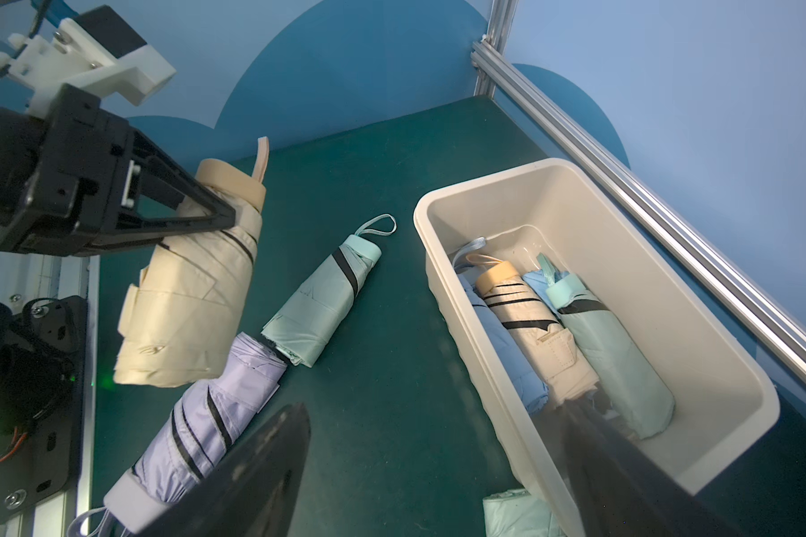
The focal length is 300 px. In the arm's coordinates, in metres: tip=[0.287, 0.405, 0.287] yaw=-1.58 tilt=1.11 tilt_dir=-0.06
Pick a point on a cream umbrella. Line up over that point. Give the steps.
Cream umbrella: at (186, 303)
Where the gripper would land: (404, 474)
Error right in the picture ~ -0.154 m
Error up in the picture ~ 0.078 m
Picture right, in the arm's axes = (cos(yaw), sin(yaw)) = (cos(-1.58), sin(-1.58)) = (-0.009, -1.000)
Picture up, in the arm's axes = (-sin(yaw), cos(yaw)) = (1.000, -0.009)
Move = error right * picture right + error up * picture up = -0.154 * (-0.009, -1.000) + 0.078 * (1.000, -0.009) = (0.079, 0.153) m
Target = tip + move = (0.287, 0.405) + (0.079, 0.153) = (0.366, 0.558) m
Distance to move = sqrt(0.079**2 + 0.153**2) = 0.172 m
Lined up before moving (within 0.02 m)? 0.172 >= 0.02, so no
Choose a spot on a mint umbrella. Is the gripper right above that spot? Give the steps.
Mint umbrella: at (320, 303)
Where the gripper would land: (404, 474)
Error right in the picture ~ -0.111 m
Error up in the picture ~ 0.158 m
Picture right, in the arm's axes = (cos(yaw), sin(yaw)) = (cos(-1.58), sin(-1.58)) = (-0.009, -1.000)
Picture up, in the arm's axes = (-sin(yaw), cos(yaw)) = (1.000, -0.009)
Move = error right * picture right + error up * picture up = -0.111 * (-0.009, -1.000) + 0.158 * (1.000, -0.009) = (0.159, 0.110) m
Target = tip + move = (0.287, 0.405) + (0.159, 0.110) = (0.446, 0.515) m
Distance to move = sqrt(0.159**2 + 0.110**2) = 0.193 m
Lined up (within 0.02 m)? 0.193 >= 0.02, so no
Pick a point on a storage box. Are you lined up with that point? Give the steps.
Storage box: at (698, 335)
Where the gripper would land: (404, 474)
Error right in the picture ~ 0.278 m
Error up in the picture ~ 0.103 m
Picture right, in the arm's axes = (cos(yaw), sin(yaw)) = (cos(-1.58), sin(-1.58)) = (-0.009, -1.000)
Picture up, in the arm's axes = (-sin(yaw), cos(yaw)) = (1.000, -0.009)
Move = error right * picture right + error up * picture up = 0.278 * (-0.009, -1.000) + 0.103 * (1.000, -0.009) = (0.100, -0.279) m
Target = tip + move = (0.287, 0.405) + (0.100, -0.279) = (0.387, 0.126) m
Distance to move = sqrt(0.100**2 + (-0.279)**2) = 0.296 m
Lined up (within 0.02 m)? 0.296 >= 0.02, so no
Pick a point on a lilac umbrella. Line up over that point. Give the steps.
Lilac umbrella: at (218, 408)
Where the gripper would land: (404, 474)
Error right in the picture ~ -0.185 m
Error up in the picture ~ 0.045 m
Picture right, in the arm's axes = (cos(yaw), sin(yaw)) = (cos(-1.58), sin(-1.58)) = (-0.009, -1.000)
Picture up, in the arm's axes = (-sin(yaw), cos(yaw)) = (1.000, -0.009)
Move = error right * picture right + error up * picture up = -0.185 * (-0.009, -1.000) + 0.045 * (1.000, -0.009) = (0.047, 0.185) m
Target = tip + move = (0.287, 0.405) + (0.047, 0.185) = (0.334, 0.590) m
Distance to move = sqrt(0.047**2 + 0.185**2) = 0.191 m
Lined up before moving (within 0.02 m)? 0.191 >= 0.02, so no
